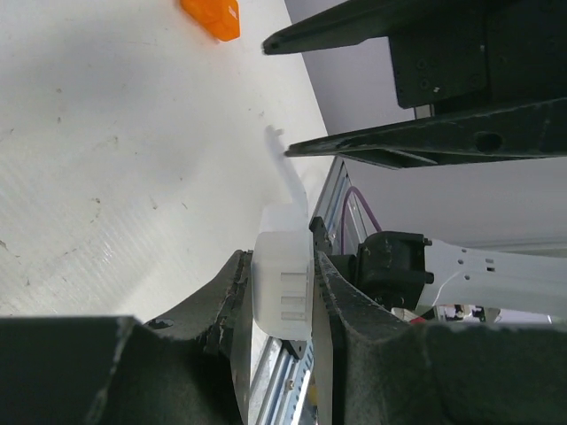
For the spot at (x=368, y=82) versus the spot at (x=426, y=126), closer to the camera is the spot at (x=426, y=126).
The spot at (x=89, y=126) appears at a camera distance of 8.0 inches.
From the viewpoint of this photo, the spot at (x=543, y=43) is 5.2 inches away.
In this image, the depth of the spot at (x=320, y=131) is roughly 22.3 inches.
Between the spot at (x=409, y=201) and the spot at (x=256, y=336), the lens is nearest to the spot at (x=256, y=336).
